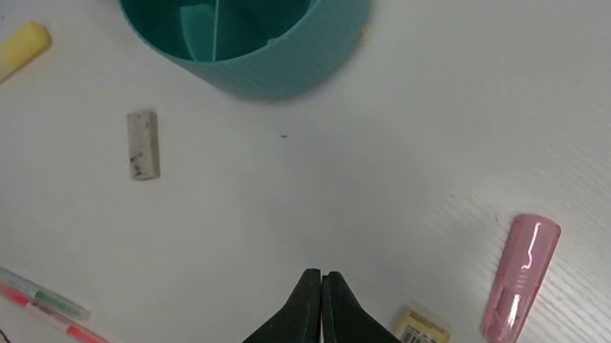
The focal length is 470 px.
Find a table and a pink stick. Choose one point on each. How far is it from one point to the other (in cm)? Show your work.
Table: pixel (510, 68), depth ≈ 30.1 cm
Pink stick: pixel (520, 279), depth ≈ 28.2 cm
Offset in the image plane ≈ 13.5 cm
Depth offset = 30.1 - 28.2 = 1.9 cm
Straight-line distance = √(offset in the image plane² + depth offset²) = √(13.5² + 1.9²) = 13.6 cm
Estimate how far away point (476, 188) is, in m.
0.302
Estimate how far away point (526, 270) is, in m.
0.282
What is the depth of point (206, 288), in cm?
35.2
